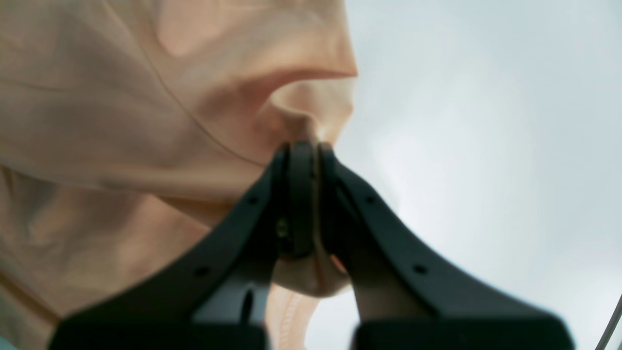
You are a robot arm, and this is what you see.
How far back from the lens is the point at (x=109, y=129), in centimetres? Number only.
13.9

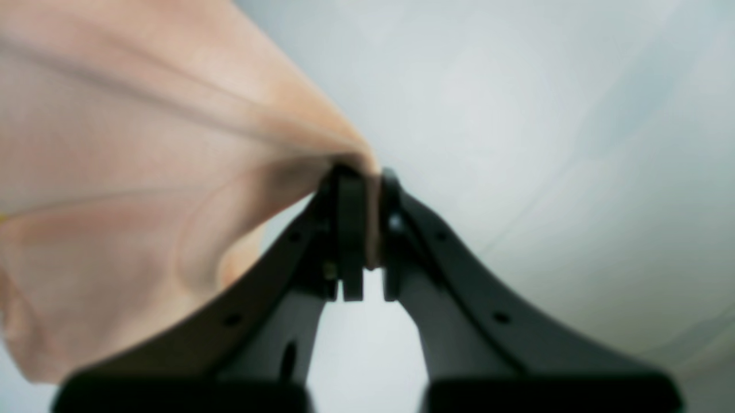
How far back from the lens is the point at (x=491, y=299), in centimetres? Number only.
6.3

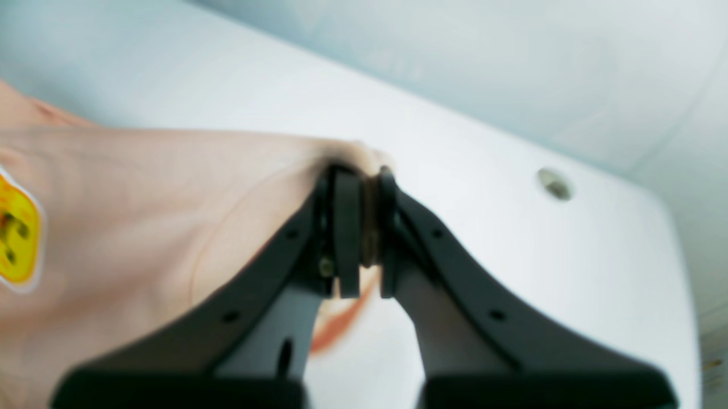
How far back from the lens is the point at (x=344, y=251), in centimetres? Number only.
9.4

